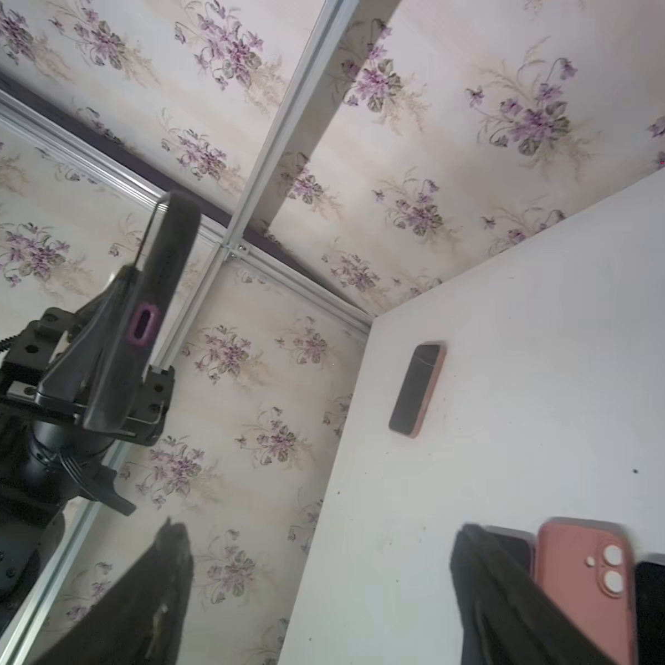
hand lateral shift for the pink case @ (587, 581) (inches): right 9
